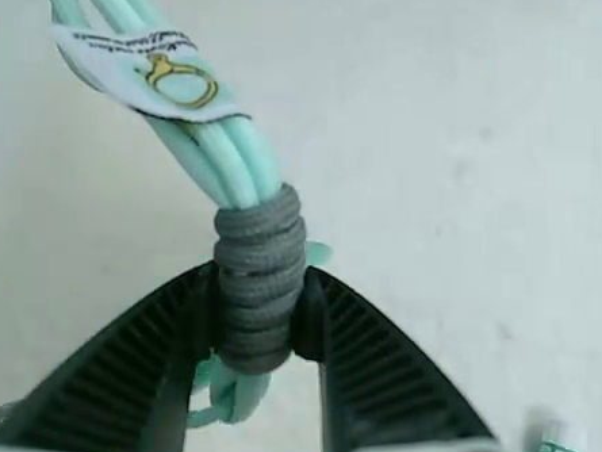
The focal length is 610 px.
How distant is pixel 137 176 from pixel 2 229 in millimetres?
87

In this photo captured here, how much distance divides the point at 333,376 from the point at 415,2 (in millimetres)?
368

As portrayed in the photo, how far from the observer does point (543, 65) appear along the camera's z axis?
1.325 feet

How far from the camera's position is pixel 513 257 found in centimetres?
36.6

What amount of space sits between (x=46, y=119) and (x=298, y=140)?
164mm

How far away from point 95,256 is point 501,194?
248 mm

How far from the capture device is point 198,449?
0.334 metres

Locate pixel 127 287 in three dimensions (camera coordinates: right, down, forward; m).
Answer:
(-0.102, 0.036, 0.358)

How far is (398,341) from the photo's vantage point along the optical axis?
0.112 m

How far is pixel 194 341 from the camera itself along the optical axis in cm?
11.9

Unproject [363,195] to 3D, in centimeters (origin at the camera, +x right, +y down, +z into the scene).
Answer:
(3.8, -1.9, 37.5)

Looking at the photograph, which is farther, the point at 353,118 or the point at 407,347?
the point at 353,118

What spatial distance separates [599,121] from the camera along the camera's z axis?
0.394 metres

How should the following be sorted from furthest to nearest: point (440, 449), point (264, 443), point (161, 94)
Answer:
point (264, 443) > point (161, 94) > point (440, 449)

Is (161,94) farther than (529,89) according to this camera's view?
No

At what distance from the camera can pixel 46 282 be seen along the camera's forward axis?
35.7 cm

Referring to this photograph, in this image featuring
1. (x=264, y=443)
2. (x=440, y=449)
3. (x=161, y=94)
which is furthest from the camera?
(x=264, y=443)

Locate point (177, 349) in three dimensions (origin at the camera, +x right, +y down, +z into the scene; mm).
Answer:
(-22, 22, 108)

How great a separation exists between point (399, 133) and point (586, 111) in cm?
12.0

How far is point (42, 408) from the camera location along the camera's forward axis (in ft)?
0.288

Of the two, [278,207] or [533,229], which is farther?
[533,229]

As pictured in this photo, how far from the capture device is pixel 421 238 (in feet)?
1.208

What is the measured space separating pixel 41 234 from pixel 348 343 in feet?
0.996
